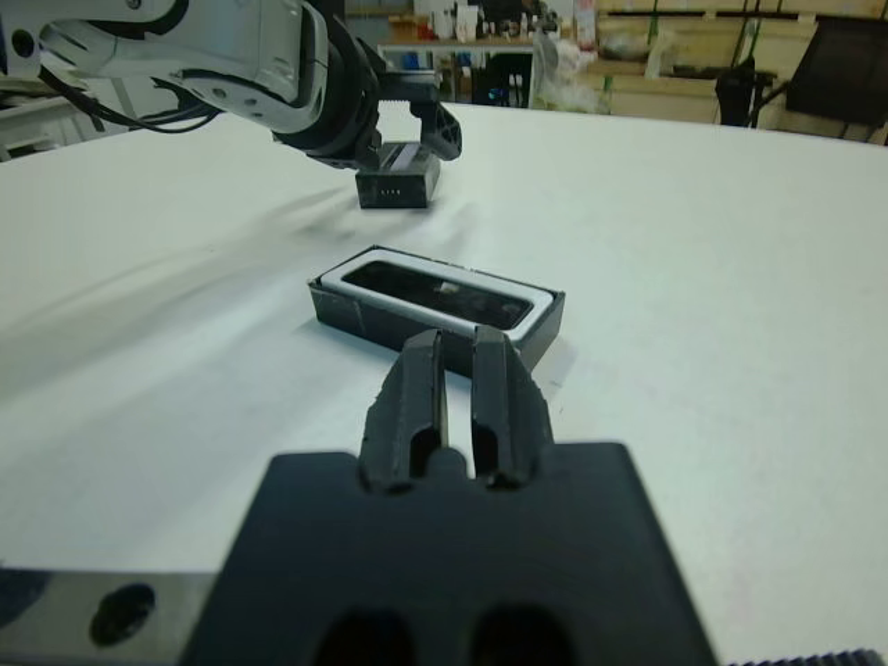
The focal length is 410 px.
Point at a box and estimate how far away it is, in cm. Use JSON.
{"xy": [541, 319], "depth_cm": 16.4}
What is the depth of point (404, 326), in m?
0.17
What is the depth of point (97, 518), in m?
0.12
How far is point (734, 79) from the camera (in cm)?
169.6
